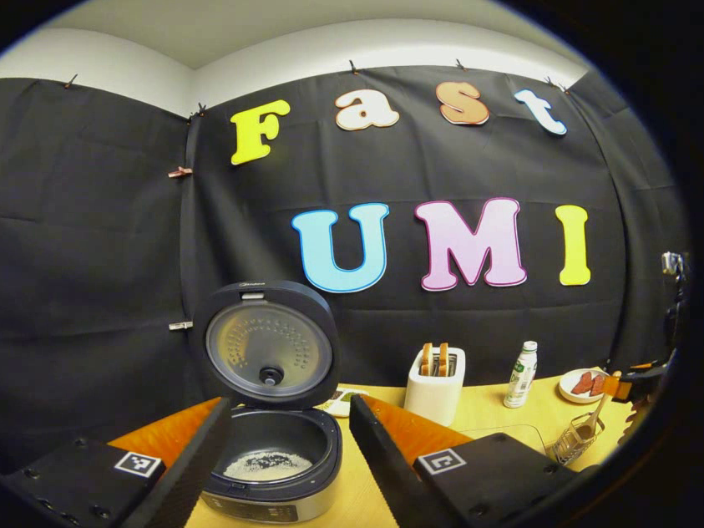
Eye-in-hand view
- Looking at this photo, what's the depth of the spot at [173, 134]? Measure in metres. Leave out the unit.
= 0.903
- How far into the scene is the spot at [260, 423], counting from the camera? Measure in metres. Leave out the unit.
= 0.376
- what is distance of the spot at [366, 207] to the camera
Measure in metres. Leave out the unit.
= 0.867
- Depth-wise, which is further back, the spot at [350, 154] or the spot at [294, 312]?
= spot at [350, 154]
- i need the depth for the spot at [184, 139]
Measure in metres. Leave out the unit.
= 0.974
